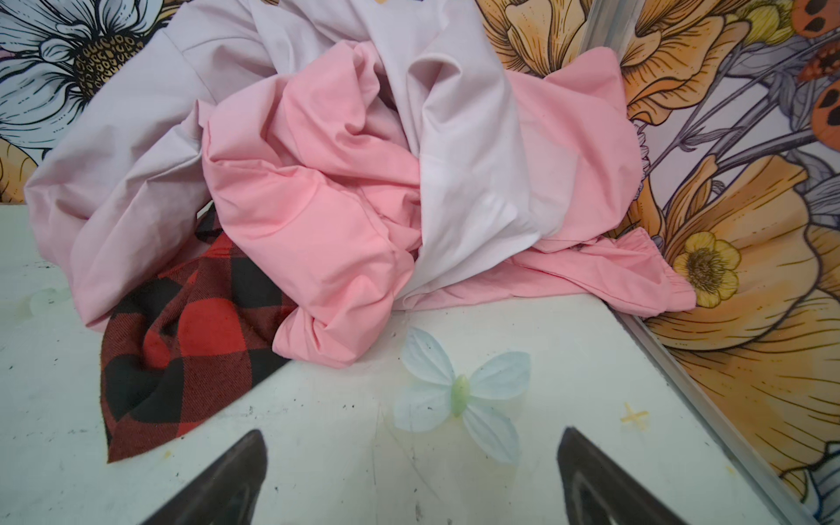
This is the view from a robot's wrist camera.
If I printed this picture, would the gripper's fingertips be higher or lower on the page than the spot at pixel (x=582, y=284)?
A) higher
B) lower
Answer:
B
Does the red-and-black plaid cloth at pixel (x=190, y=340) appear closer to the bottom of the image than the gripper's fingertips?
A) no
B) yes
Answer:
A
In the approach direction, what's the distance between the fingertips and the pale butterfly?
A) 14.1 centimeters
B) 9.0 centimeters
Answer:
B
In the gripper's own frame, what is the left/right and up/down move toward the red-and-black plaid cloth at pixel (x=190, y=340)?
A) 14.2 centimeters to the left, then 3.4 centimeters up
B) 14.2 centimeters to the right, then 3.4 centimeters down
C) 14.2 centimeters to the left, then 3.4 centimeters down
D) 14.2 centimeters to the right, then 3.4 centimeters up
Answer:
C
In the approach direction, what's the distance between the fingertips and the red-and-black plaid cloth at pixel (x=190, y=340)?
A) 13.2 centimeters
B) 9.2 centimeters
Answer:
B
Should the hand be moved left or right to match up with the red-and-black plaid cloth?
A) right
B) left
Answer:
B
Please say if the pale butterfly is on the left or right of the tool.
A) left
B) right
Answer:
B
